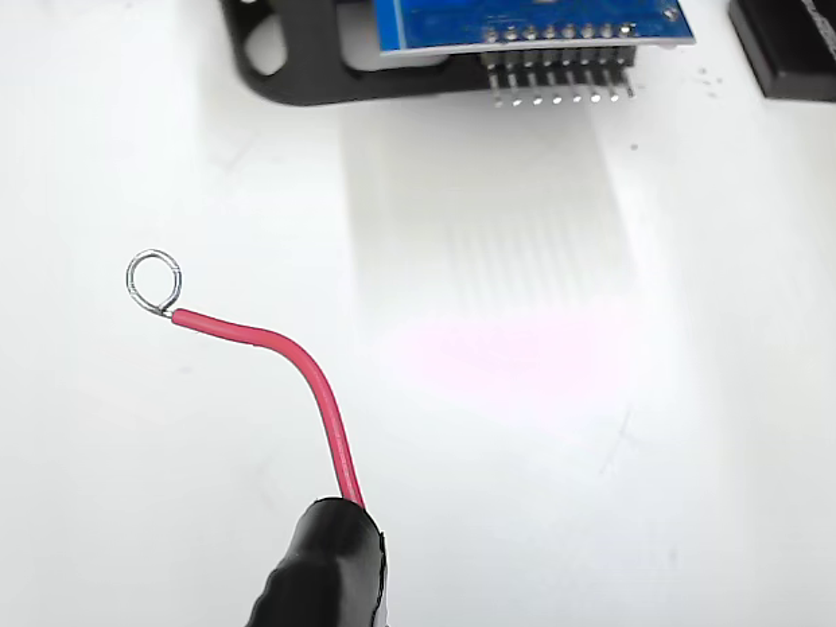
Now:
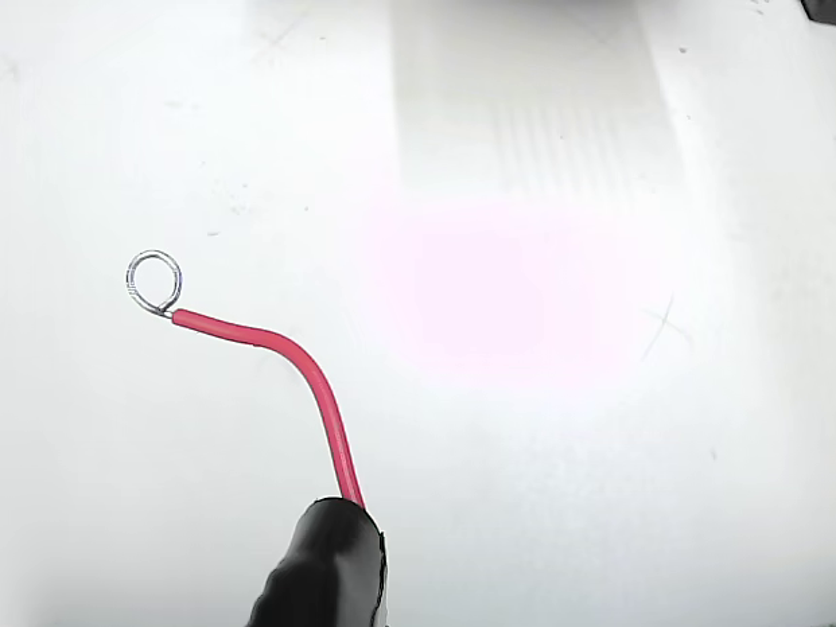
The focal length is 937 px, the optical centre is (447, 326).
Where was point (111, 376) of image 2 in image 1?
[97, 508]
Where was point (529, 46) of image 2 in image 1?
[480, 155]
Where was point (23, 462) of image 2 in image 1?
[22, 590]
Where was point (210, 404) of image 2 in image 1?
[191, 534]
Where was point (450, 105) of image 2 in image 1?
[404, 224]
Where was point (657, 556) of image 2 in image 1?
out of view
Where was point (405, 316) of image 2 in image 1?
[369, 443]
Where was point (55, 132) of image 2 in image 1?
[26, 265]
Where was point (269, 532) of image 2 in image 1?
out of view
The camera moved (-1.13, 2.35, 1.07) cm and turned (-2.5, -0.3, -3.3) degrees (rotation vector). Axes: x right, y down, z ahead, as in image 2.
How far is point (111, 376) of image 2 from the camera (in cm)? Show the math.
Same point in image 1: (97, 508)
Lens distortion: too large to triangulate
Depth by eye ≈ 24.8 cm
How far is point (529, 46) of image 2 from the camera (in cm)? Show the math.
Same point in image 1: (480, 155)
Lens distortion: too large to triangulate
Depth by eye ≈ 30.4 cm
